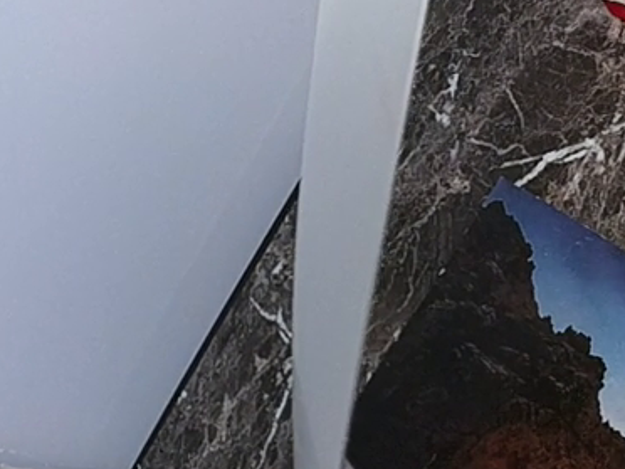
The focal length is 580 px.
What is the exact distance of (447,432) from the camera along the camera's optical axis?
1.028ft

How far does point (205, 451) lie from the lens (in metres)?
0.48

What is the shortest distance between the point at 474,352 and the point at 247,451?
21.9 cm

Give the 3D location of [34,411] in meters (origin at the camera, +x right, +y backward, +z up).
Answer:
(-0.277, -0.509, -0.173)

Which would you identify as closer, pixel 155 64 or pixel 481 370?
pixel 481 370

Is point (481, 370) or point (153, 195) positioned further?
point (153, 195)

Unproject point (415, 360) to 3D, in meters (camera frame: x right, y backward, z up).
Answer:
(0.064, -0.346, -0.077)

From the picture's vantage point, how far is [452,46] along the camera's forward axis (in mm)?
411

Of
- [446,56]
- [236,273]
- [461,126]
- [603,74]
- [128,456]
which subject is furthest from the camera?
[128,456]

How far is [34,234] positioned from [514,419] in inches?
14.96

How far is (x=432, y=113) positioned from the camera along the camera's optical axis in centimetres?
40.7

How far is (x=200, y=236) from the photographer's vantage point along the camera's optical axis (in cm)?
51.1

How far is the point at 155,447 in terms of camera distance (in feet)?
1.78

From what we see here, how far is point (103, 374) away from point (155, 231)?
161mm

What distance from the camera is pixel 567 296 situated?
0.29 meters

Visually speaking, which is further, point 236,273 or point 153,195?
point 236,273

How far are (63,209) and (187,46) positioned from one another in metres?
0.16

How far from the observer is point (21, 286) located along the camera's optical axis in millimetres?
447

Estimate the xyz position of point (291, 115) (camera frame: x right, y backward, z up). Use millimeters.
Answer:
(-18, -495, 104)

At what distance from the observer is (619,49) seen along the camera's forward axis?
30.7 centimetres

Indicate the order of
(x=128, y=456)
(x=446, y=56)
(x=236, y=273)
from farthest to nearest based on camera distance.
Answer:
(x=128, y=456) → (x=236, y=273) → (x=446, y=56)

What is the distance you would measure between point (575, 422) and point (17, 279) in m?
0.43

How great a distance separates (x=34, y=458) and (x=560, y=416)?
0.52 m
